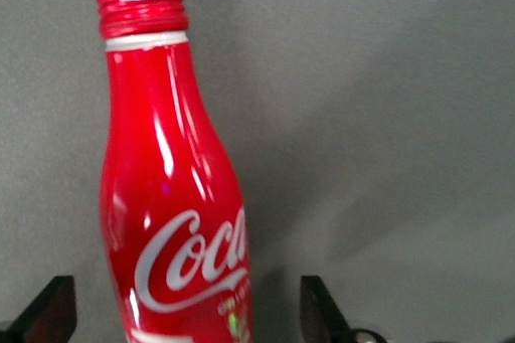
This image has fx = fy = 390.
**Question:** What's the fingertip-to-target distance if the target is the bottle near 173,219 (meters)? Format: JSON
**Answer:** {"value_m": 0.050}

